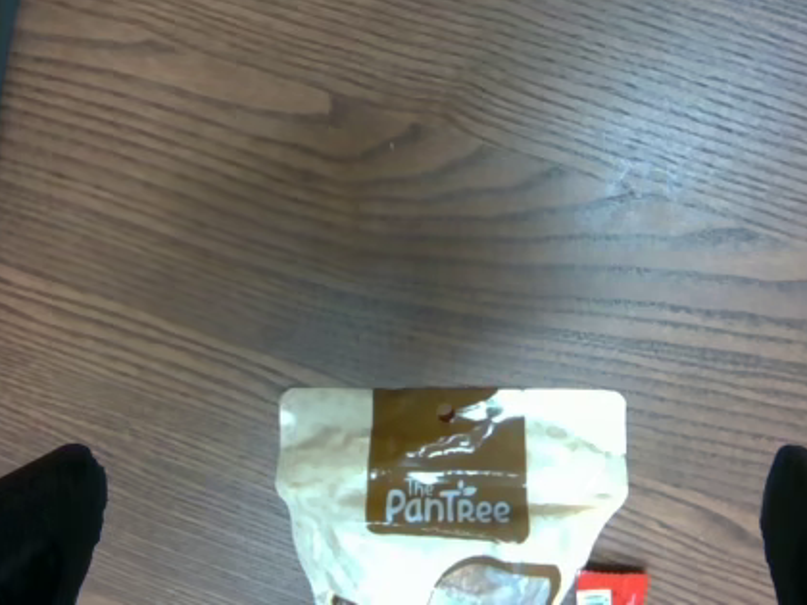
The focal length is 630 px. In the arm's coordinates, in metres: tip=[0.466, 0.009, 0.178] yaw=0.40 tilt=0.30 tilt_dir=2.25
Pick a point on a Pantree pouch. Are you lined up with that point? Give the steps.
Pantree pouch: at (452, 486)
Going straight down, the gripper lands at: (459, 269)
Gap right in the picture ≈ -0.001 m
Gap up in the picture ≈ -0.093 m
Picture right, in the arm's axes = (cos(yaw), sin(yaw)) = (cos(0.40), sin(0.40)) = (0.921, 0.389)
Picture up, in the arm's axes = (-sin(yaw), cos(yaw)) = (-0.389, 0.921)
Move = gap right * picture right + gap up * picture up = -0.001 * (0.921, 0.389) + (-0.093) * (-0.389, 0.921) = (0.035, -0.086) m
New position = tip + move = (0.466, 0.009) + (0.035, -0.086) = (0.501, -0.077) m
Distance to move = sqrt(0.035^2 + (-0.086)^2) = 0.093 m
Lined up (within 0.02 m)? 0.093 >= 0.02, so no
